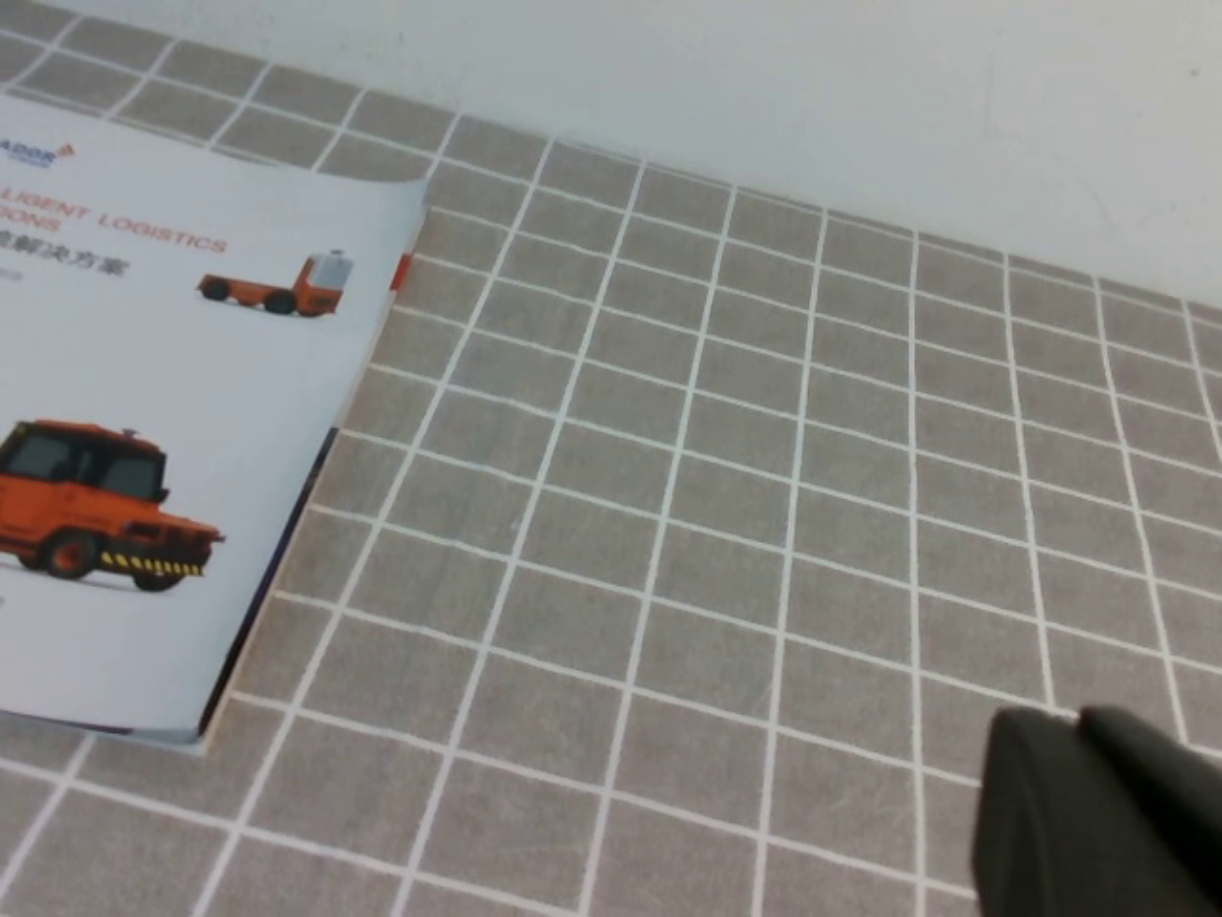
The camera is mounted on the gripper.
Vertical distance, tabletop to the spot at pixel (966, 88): 7.9 cm
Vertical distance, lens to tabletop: 30.6 cm
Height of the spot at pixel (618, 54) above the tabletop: 5.1 cm
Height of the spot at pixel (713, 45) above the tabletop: 6.7 cm
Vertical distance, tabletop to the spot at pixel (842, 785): 0.0 cm
